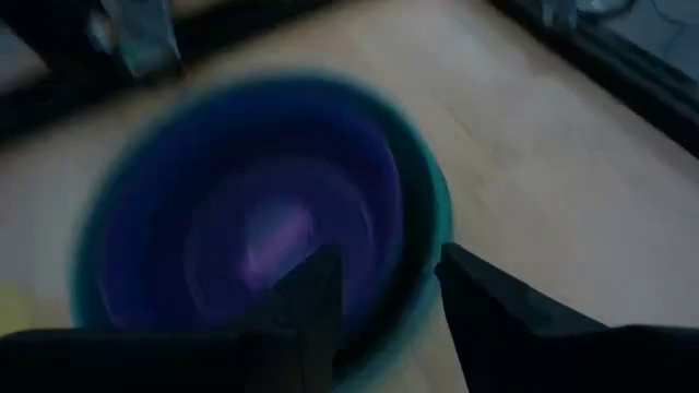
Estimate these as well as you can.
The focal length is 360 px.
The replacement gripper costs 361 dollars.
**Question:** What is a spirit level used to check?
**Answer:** A spirit level is used to check whether a surface is perfectly horizontal or vertical.

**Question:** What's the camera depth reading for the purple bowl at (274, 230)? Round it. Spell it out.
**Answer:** eight inches

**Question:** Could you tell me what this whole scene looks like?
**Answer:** A purple bowl sits inside a teal-green bowl on a pale surface, with dark gripper fingers reaching in from the bottom. The picture is dim and blurry, with dark bars near the top corners and a patch of yellow at the left edge.

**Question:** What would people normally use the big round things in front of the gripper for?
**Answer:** They are normally used for holding or serving food.

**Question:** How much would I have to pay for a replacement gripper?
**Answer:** The replacement gripper costs 361 dollars.

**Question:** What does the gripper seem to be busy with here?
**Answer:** It seems to be handling round bowls, with one sitting inside the other.

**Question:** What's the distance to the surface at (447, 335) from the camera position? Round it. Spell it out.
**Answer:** eight inches

